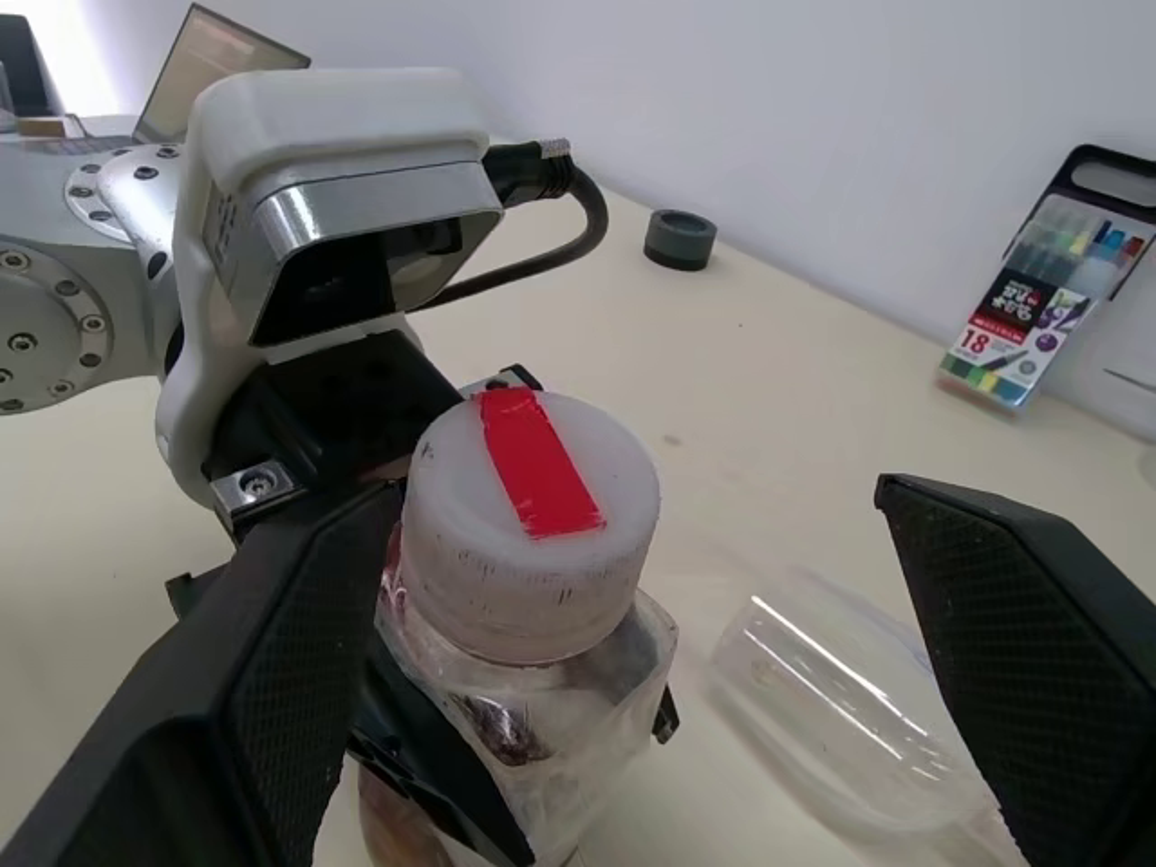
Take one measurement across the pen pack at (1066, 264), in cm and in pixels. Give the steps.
Physical size ≈ 20.5 cm
Edge pixels: (978, 397), (1137, 159)
Size in the image = √((1137 - 978)² + (397 - 159)²) = 286 px
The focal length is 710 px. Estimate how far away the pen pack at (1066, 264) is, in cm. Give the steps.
Depth = focal length · physical size / size in the image = 710 · 20.5 / 286 = 50.9 cm
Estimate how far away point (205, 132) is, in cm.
10.3
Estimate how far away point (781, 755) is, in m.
0.258
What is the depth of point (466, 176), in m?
0.119
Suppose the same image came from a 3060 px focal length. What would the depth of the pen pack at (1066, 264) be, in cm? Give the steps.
Depth = focal length · physical size / size in the image = 3060 · 20.5 / 286 = 219.3 cm
